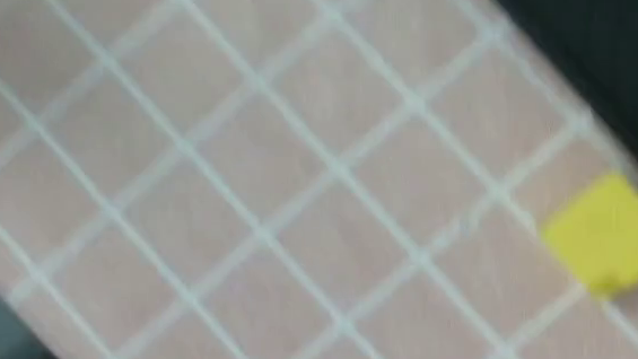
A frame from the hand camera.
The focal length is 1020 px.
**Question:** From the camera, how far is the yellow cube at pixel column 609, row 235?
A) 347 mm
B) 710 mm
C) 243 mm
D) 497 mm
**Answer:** A

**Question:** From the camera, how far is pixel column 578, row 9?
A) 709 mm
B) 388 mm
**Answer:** B

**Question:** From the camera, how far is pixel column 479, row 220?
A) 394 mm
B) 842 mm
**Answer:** A

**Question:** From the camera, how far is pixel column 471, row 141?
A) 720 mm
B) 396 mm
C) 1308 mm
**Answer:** B

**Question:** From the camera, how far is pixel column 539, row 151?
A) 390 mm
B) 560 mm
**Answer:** A

